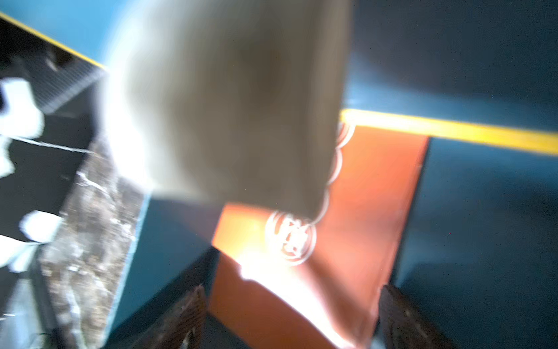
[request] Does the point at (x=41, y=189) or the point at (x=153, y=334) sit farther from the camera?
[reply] The point at (x=41, y=189)
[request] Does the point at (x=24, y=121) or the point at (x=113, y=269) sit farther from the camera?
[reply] The point at (x=24, y=121)
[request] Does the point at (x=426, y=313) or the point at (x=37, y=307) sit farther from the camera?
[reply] The point at (x=37, y=307)
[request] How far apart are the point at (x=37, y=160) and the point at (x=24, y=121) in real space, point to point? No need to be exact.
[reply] 7cm
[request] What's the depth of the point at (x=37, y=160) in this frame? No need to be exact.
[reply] 46cm
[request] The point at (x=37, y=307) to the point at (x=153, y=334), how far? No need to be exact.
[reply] 60cm
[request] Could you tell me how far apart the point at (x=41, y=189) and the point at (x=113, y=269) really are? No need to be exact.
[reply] 30cm
